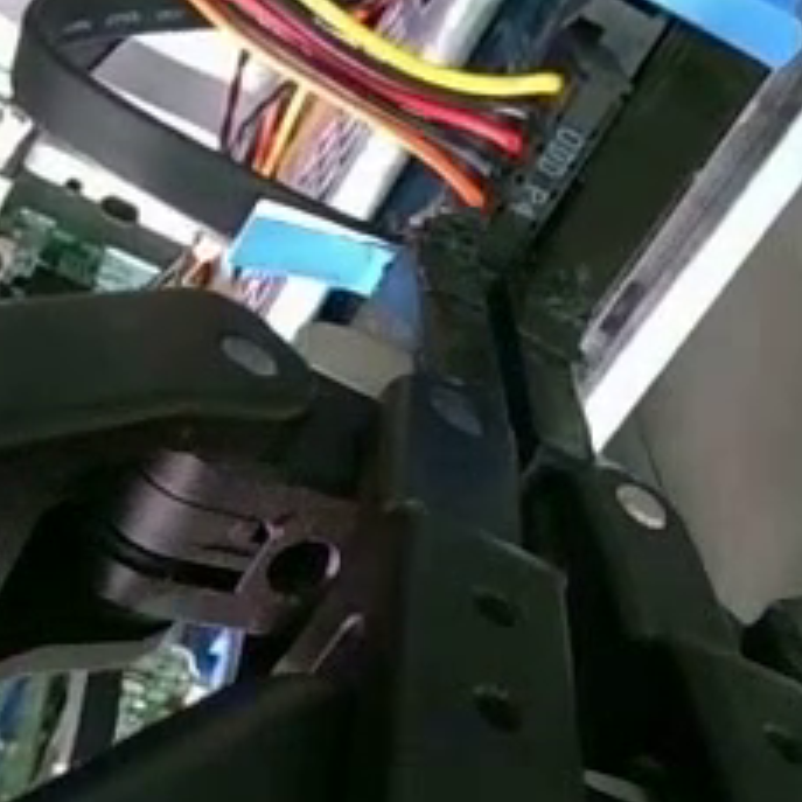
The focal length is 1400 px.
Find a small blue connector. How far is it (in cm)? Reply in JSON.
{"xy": [313, 246], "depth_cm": 15.3}
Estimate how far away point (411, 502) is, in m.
0.105
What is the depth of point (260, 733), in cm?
8.2
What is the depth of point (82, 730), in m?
0.310
